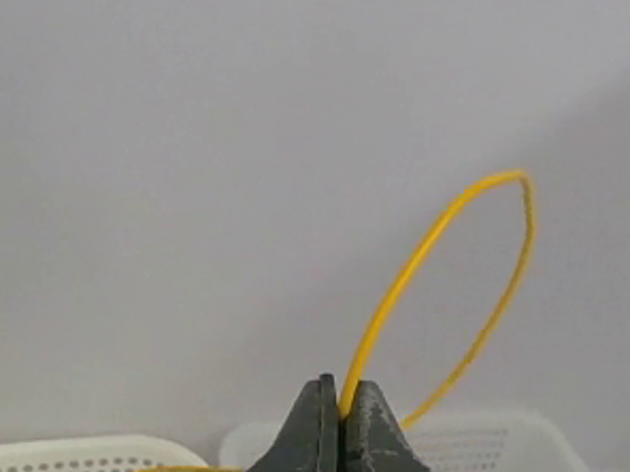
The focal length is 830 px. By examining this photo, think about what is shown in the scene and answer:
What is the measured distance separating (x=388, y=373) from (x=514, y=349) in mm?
118

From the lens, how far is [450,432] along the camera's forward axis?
76.9cm

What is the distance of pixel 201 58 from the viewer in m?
0.482

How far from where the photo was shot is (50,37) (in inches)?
17.86

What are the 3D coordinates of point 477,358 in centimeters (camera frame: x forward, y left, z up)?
(72.5, -14.5, -10.9)

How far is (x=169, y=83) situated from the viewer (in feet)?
1.597

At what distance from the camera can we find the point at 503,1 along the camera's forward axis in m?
0.504

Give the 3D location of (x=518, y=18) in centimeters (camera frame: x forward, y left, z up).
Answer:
(51.4, -12.5, 13.3)

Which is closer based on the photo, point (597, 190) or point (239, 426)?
point (597, 190)

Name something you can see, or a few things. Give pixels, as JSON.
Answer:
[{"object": "yellow cable", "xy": [435, 228]}]

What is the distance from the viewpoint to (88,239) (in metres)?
0.543

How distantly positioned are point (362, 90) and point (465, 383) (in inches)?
13.18

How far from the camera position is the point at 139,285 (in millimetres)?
578

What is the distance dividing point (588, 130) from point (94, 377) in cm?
40.3

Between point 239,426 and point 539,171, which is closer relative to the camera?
point 539,171

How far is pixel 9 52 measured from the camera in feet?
1.489

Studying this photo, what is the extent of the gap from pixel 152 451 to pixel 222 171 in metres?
0.271
